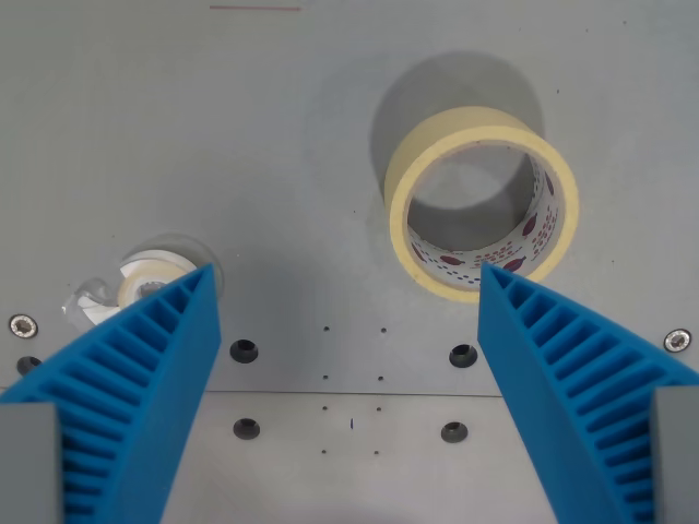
<question>What is the distance between pixel (x=540, y=273) and the tape roll near (x=480, y=202), measured point to point?
1. 2.4 in 2. 0.6 in 3. 0.3 in 4. 1.2 in</question>
<answer>1.</answer>
<question>So how far away from us is the small dispenser near (x=143, y=282) in this picture?
1. 14.8 in 2. 8.1 in</question>
<answer>1.</answer>
<question>I'd like the distance from the camera to the tape roll near (x=480, y=202).
1. 14.8 in 2. 45.7 in 3. 26.0 in</question>
<answer>1.</answer>
<question>What's the z-distance of the grey table near (x=163, y=131) from the camera?
1. 47.4 in 2. 14.0 in 3. 25.8 in 4. 87.3 in</question>
<answer>2.</answer>
<question>Range to pixel (x=307, y=309)?
1. 3.4 in 2. 34.3 in 3. 7.3 in 4. 15.9 in</question>
<answer>4.</answer>
